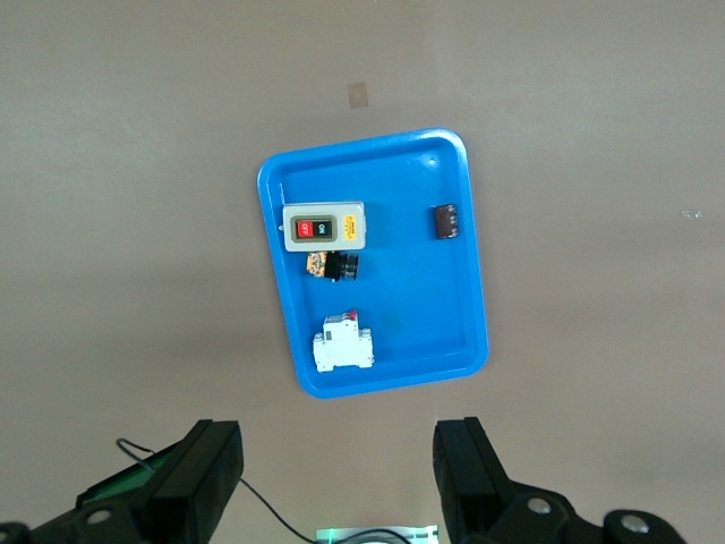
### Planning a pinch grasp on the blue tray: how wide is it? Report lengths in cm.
26.2

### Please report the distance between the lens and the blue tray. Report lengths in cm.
60.4

